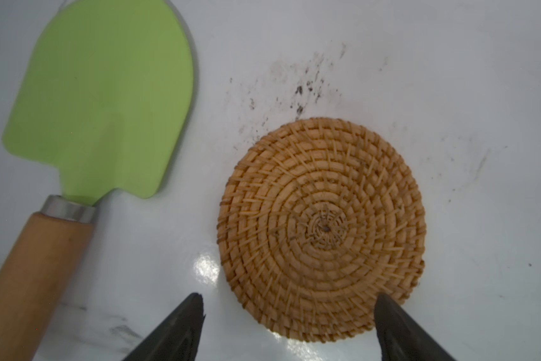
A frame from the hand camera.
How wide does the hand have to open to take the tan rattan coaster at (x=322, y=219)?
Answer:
Roughly 107 mm.
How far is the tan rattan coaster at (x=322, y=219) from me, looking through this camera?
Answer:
Roughly 111 mm.
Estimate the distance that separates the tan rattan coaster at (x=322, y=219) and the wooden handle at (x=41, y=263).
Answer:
Roughly 125 mm.
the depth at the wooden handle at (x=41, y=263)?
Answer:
Roughly 91 mm.
